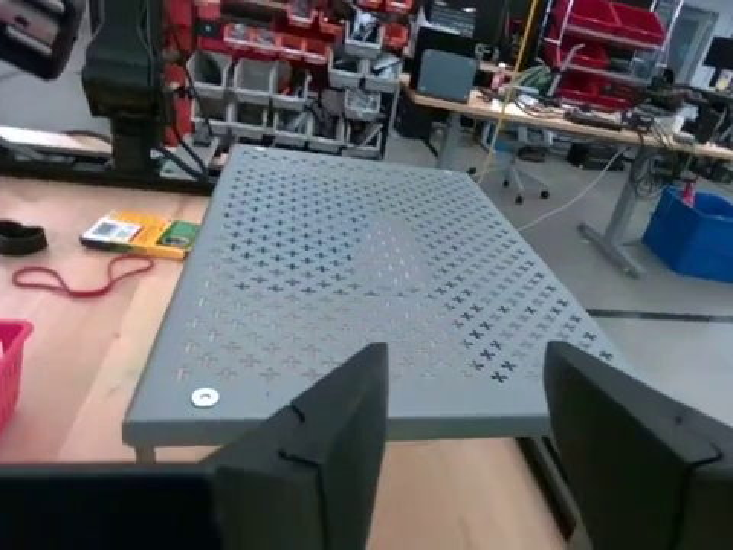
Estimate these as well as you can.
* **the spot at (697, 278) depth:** 286.1cm.
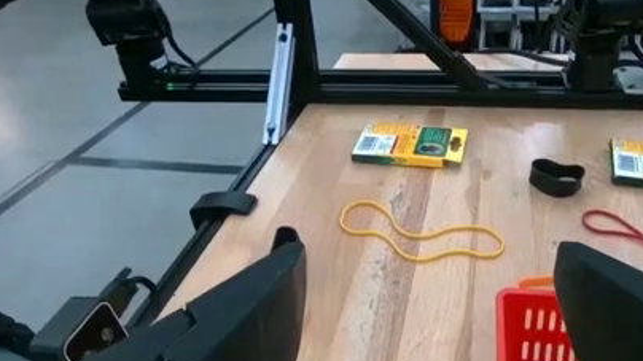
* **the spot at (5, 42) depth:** 428.3cm.
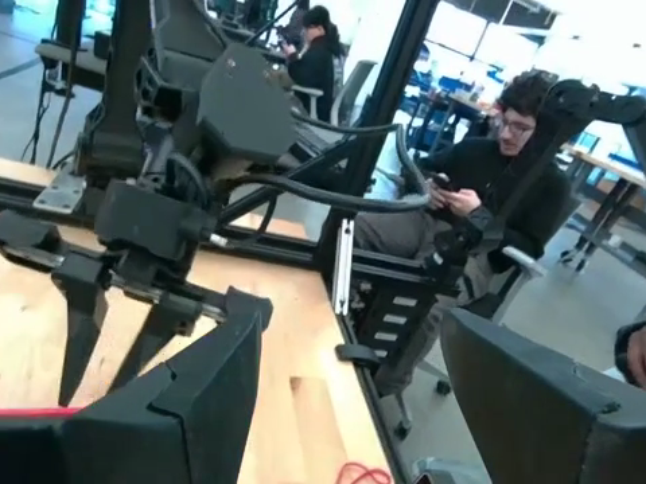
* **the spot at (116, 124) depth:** 57.3cm.
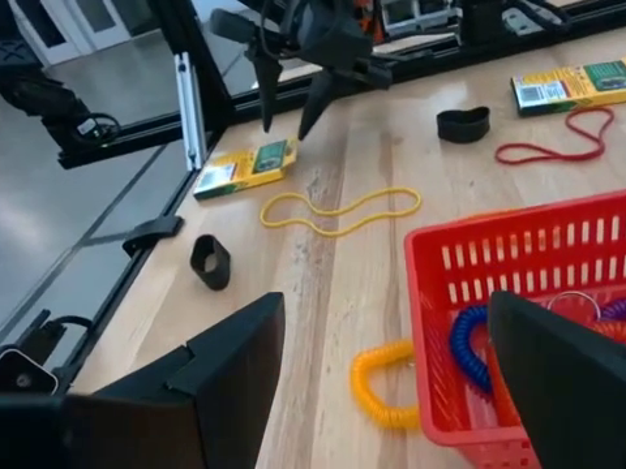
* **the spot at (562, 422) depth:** 7.2cm.
